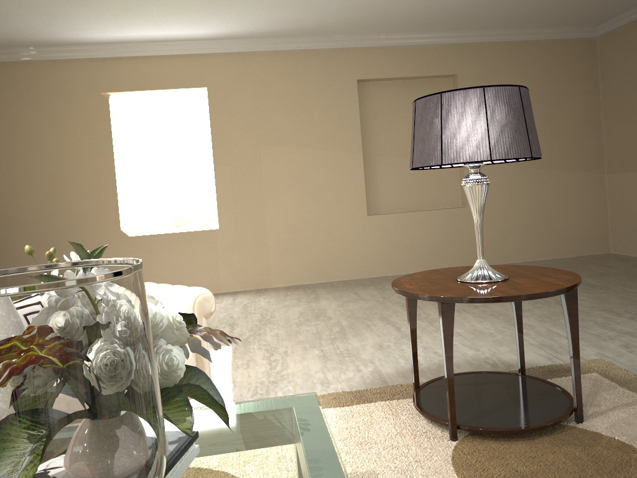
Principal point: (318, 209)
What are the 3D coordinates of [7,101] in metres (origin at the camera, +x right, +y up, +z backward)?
(-2.79, 0.97, -4.94)

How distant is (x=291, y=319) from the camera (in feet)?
12.7

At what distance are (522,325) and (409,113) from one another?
3.63 metres

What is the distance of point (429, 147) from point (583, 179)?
176 inches

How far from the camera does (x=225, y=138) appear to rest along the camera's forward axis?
5212mm

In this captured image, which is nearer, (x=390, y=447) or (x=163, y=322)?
(x=163, y=322)

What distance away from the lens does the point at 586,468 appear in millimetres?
1610

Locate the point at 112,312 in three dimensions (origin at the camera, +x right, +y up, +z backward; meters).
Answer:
(-0.21, -0.10, -0.56)

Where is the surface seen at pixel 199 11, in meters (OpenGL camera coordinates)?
(-0.93, 1.56, -4.35)

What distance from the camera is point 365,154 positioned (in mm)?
5550

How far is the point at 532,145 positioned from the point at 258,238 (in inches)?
145

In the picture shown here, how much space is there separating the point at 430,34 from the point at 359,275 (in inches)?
97.3

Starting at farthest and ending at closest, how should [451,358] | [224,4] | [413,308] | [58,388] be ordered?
[224,4] > [413,308] > [451,358] > [58,388]

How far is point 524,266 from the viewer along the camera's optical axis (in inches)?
89.0

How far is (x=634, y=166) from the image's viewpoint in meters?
5.32

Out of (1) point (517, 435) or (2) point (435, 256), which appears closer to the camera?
(1) point (517, 435)

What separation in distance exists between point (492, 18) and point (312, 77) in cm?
176

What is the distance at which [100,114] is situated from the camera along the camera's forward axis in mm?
5053

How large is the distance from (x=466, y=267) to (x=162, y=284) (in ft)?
4.21

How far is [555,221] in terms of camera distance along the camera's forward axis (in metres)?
5.69

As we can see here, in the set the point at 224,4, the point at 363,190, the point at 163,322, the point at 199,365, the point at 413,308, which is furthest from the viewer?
the point at 363,190

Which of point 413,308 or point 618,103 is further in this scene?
point 618,103

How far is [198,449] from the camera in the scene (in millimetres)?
1253
